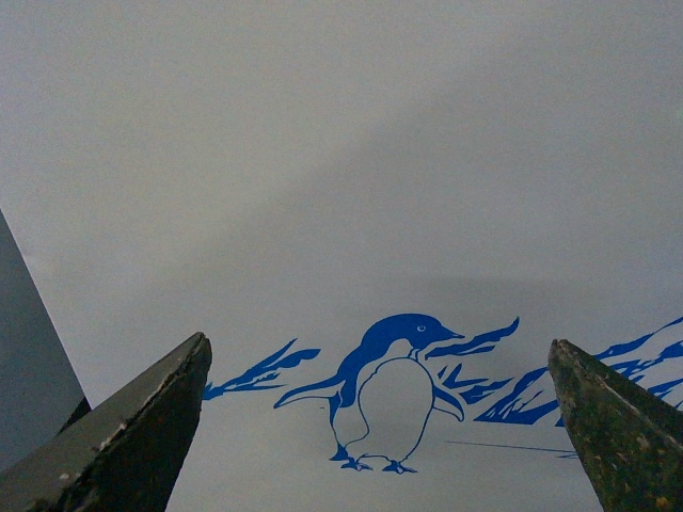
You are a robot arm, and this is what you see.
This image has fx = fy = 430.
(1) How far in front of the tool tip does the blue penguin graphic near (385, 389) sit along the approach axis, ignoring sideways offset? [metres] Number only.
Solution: 0.09
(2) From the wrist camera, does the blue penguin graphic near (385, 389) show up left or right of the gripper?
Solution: right
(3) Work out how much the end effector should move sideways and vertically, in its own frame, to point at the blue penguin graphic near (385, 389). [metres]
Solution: right 0.02, down 0.11
